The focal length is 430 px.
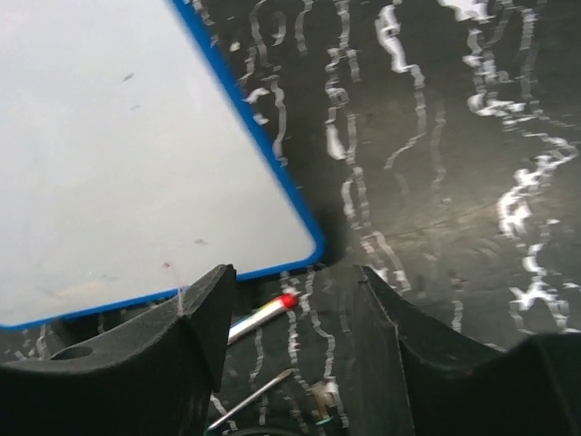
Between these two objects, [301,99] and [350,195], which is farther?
[301,99]

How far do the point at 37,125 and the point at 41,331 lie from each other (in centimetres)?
24.4

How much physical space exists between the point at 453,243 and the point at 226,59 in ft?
0.746

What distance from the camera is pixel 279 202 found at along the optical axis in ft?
0.792

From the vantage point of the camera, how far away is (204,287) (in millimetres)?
118

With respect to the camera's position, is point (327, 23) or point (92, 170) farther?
point (327, 23)

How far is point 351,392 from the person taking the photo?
28.1cm

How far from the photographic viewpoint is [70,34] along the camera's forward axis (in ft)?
0.599

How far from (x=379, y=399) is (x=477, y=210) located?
0.208 meters

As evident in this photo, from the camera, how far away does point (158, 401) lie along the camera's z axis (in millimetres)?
76

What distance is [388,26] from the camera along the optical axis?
0.304 meters

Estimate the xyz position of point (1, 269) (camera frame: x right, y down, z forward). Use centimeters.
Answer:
(-20.1, 3.6, 30.9)

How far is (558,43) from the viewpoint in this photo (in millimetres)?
261

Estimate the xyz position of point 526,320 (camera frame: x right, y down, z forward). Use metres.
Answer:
(0.141, 0.061, 0.248)

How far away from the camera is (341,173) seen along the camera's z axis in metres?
0.303

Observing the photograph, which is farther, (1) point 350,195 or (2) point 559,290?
(1) point 350,195

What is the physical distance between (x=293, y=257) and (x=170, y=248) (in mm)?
78

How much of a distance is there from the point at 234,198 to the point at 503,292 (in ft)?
0.559

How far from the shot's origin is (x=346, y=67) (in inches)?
12.28

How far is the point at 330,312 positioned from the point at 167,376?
22.2cm

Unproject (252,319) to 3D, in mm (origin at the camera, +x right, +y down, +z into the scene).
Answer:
(-26, 72, 305)

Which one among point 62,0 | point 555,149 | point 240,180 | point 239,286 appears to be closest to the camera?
point 62,0

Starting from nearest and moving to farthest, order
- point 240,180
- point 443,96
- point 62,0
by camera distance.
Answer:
point 62,0
point 240,180
point 443,96
